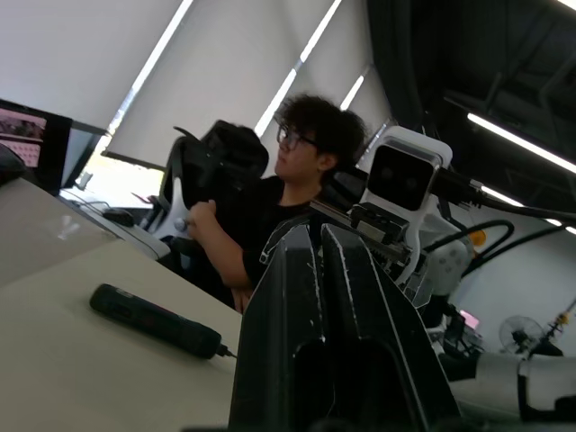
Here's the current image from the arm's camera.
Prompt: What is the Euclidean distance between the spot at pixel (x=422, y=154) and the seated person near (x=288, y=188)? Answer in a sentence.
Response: Between the spot at pixel (x=422, y=154) and the seated person near (x=288, y=188), the distance is 86.3cm.

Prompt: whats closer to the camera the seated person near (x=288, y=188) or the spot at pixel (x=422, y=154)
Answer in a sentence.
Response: Looking at the seated person near (x=288, y=188) and the spot at pixel (x=422, y=154), the camera sits closer to the spot at pixel (x=422, y=154).

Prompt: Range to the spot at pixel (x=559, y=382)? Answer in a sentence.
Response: The depth at the spot at pixel (x=559, y=382) is 27.9cm.

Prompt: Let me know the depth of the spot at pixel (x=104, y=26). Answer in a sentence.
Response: The spot at pixel (x=104, y=26) is at a depth of 110.2cm.

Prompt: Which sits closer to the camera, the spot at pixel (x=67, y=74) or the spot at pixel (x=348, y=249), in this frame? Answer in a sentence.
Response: The spot at pixel (x=67, y=74) and the spot at pixel (x=348, y=249) differ in depth, and the closer of them is the spot at pixel (x=348, y=249).

